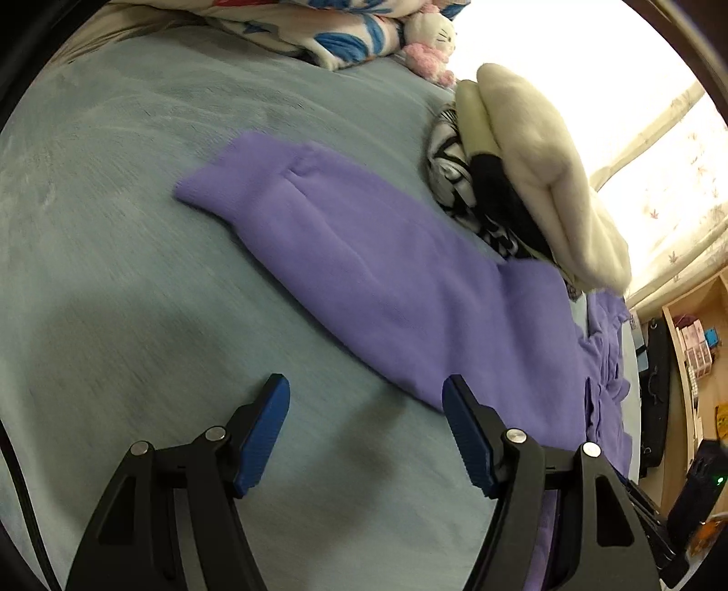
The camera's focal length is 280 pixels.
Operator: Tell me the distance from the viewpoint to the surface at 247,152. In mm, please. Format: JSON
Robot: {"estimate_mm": 146}
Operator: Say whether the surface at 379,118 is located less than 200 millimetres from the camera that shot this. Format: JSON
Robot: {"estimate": false}
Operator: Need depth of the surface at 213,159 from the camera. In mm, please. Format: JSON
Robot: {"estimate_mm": 136}
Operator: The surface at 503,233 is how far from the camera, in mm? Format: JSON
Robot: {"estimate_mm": 281}
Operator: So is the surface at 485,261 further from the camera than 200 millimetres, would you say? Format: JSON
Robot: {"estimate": true}
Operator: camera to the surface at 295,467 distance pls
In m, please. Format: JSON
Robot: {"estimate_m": 0.100}
